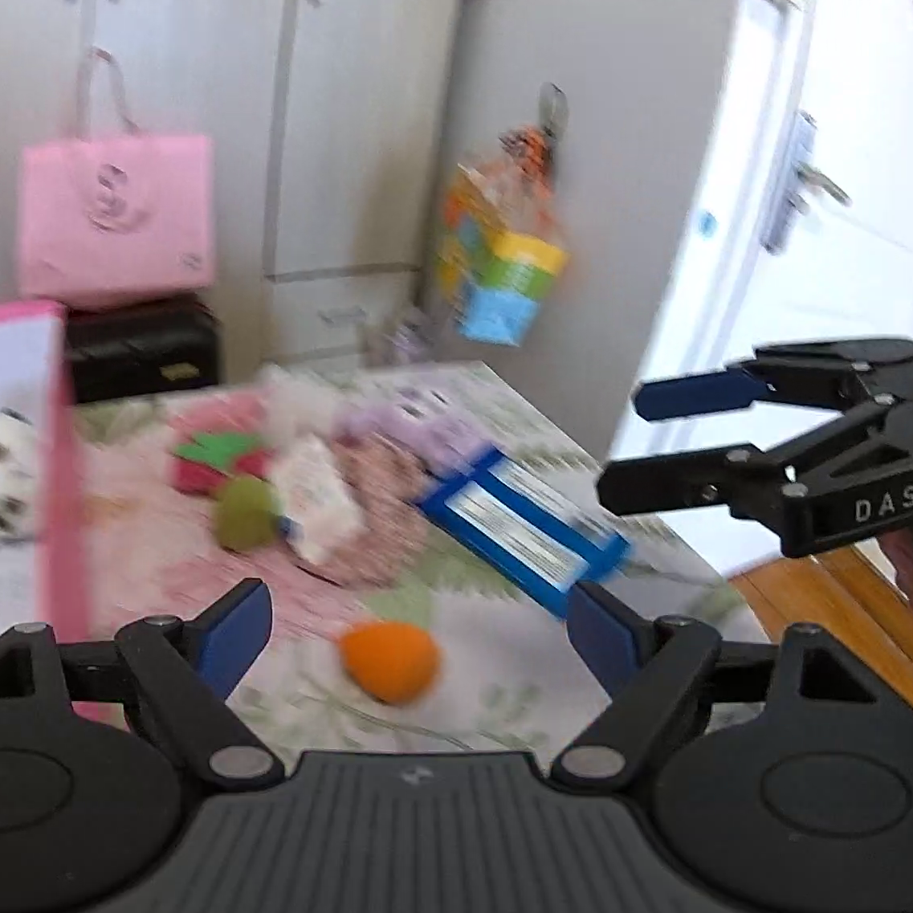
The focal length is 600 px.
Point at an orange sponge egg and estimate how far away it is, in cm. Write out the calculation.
Position in the image: (395, 662)
Edges: (343, 663), (439, 663)
Apparent size = 439 - 343 = 96 px
Actual size ≈ 4.7 cm
Distance from the camera = focal length · actual size / apparent size = 600 · 4.7 / 96 = 29.4 cm
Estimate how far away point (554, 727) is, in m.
0.28
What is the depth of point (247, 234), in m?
1.04
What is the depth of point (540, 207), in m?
0.88
